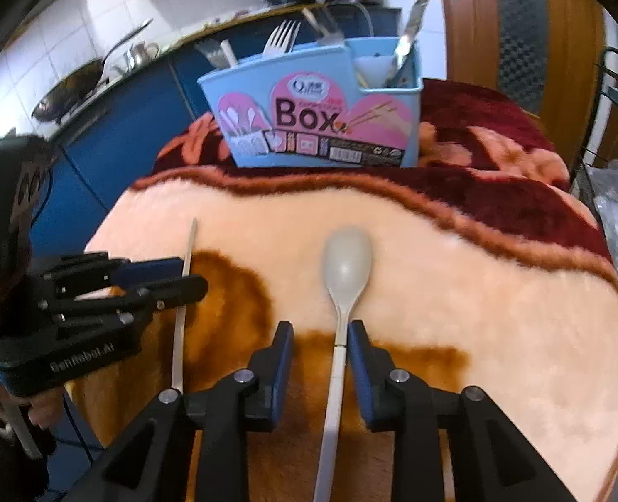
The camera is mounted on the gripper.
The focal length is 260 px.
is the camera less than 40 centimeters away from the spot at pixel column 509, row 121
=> yep
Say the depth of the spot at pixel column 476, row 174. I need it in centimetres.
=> 17 centimeters
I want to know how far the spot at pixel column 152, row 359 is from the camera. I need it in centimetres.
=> 14 centimeters
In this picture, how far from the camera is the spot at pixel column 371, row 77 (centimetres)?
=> 19 centimeters
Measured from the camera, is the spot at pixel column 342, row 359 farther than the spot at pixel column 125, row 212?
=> nope
